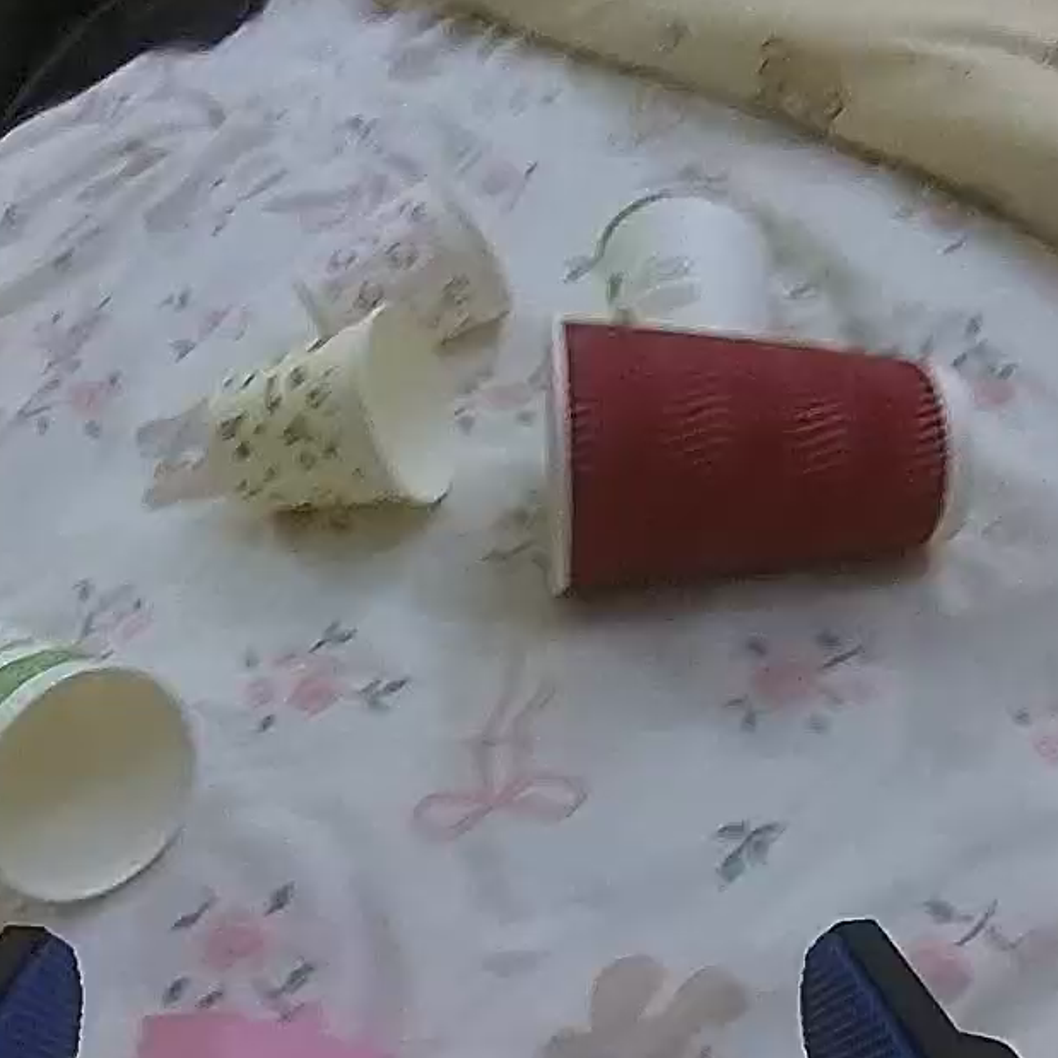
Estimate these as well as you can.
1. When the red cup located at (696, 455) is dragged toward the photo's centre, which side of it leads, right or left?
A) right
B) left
B
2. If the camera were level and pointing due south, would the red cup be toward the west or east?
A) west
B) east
A
